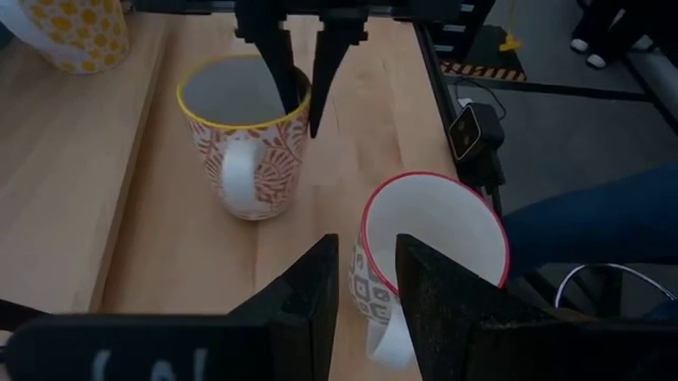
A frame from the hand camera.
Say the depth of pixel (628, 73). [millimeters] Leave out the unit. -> 2040
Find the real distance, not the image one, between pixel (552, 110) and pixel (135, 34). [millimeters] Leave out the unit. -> 1944
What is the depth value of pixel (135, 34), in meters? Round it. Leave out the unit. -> 0.33
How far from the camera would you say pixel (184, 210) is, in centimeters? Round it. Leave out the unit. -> 29
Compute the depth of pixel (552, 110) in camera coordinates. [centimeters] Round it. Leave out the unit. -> 176
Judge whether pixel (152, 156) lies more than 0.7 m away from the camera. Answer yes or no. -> no
